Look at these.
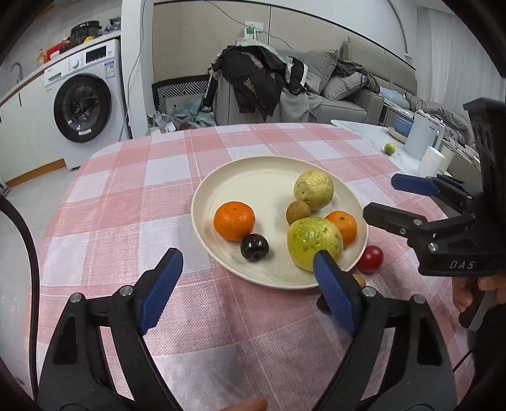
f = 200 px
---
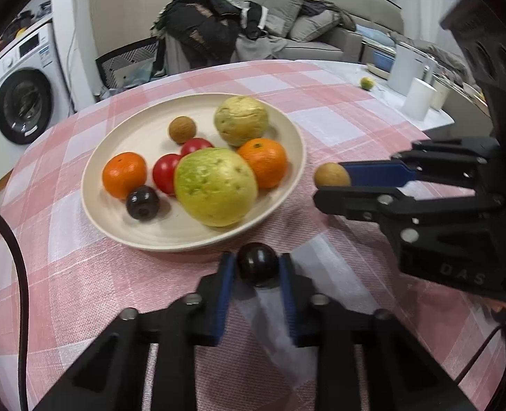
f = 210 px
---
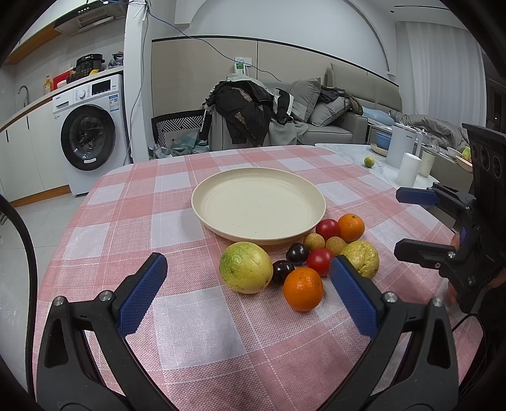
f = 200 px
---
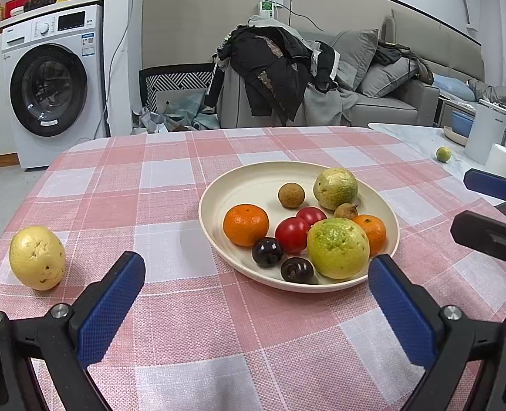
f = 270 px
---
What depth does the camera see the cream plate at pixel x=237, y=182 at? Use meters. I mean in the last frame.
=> About 0.31 m.
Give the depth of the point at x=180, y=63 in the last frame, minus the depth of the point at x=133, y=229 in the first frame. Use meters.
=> 1.36 m.
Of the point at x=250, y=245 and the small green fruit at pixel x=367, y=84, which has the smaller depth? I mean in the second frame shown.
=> The point at x=250, y=245.
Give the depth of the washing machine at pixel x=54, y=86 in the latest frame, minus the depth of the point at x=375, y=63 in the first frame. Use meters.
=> -0.49 m.
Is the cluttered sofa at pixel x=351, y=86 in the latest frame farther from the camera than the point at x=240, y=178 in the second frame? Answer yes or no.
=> Yes.
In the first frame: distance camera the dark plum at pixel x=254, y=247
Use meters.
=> About 0.17 m.
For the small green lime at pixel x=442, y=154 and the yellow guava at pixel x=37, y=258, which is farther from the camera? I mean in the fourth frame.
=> The small green lime.
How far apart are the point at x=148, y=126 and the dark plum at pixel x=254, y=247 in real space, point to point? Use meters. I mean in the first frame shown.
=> About 1.28 m.
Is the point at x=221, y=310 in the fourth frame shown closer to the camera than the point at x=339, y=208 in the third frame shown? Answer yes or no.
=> Yes.
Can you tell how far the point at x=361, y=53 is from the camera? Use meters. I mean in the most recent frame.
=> About 1.30 m.
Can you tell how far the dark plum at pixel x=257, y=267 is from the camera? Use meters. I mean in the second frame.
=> About 0.11 m.
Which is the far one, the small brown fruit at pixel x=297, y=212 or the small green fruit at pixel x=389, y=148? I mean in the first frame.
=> The small green fruit.
